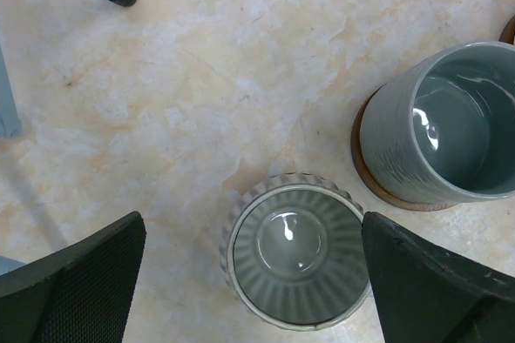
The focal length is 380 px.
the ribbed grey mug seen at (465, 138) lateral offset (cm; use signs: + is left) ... -16.5
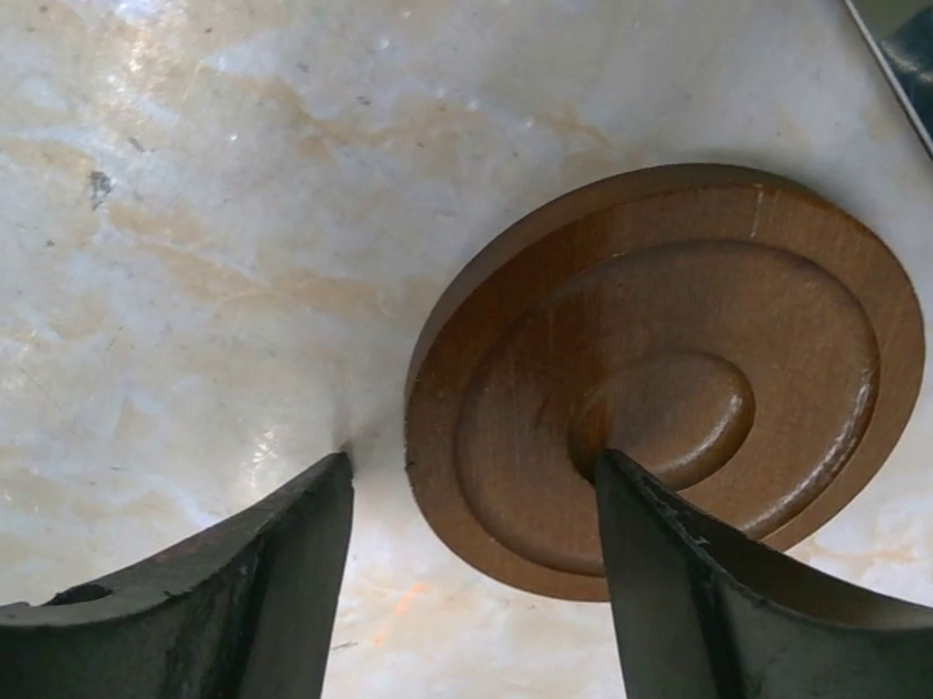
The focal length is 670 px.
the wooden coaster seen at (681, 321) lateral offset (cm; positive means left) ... -4.1
